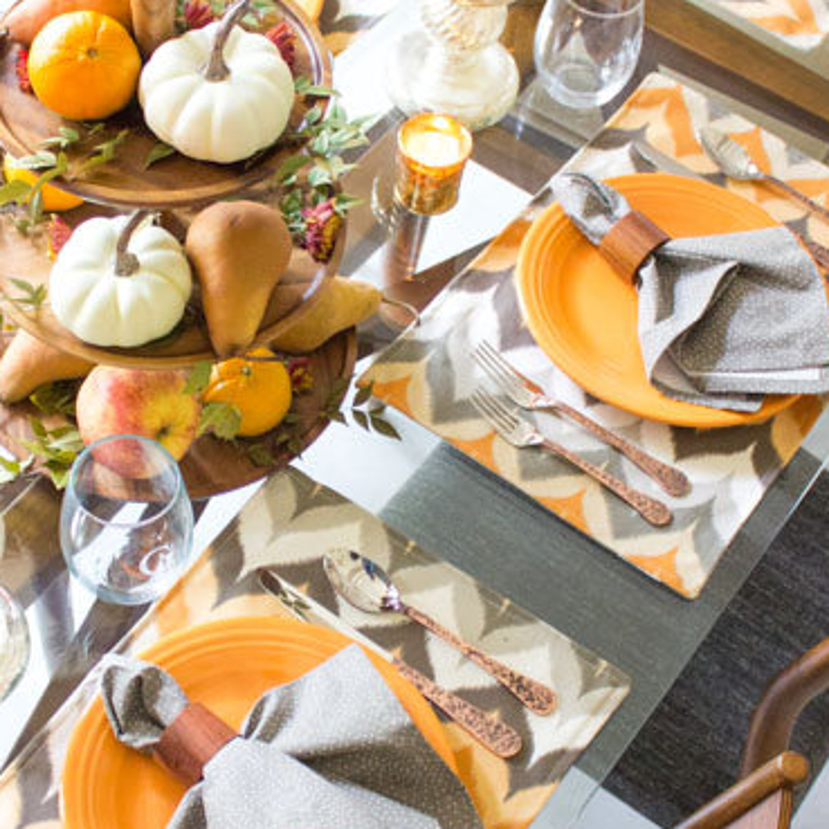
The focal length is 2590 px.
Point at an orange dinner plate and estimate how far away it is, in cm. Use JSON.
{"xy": [151, 796], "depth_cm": 168.4}
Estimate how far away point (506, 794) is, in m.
1.715
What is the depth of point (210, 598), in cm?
178.6
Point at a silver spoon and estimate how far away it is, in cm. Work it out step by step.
Pixel: (387, 596)
Edge pixels: (324, 556), (553, 706)
Size in the image = √((553 − 324)² + (706 − 556)²) = 274 px
Physical size ≈ 19.0 cm
Distance = focal length × physical size ÷ size in the image = 2590 × 19.0 ÷ 274 = 179.6 cm
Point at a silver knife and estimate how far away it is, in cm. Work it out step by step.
Pixel: (423, 684)
Edge pixels: (259, 571), (520, 751)
Size in the image = √((520 − 259)² + (751 − 571)²) = 317 px
Physical size ≈ 21.3 cm
Distance = focal length × physical size ÷ size in the image = 2590 × 21.3 ÷ 317 = 174.0 cm
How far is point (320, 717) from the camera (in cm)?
166.2
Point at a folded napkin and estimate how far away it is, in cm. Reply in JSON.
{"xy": [311, 818], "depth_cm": 160.9}
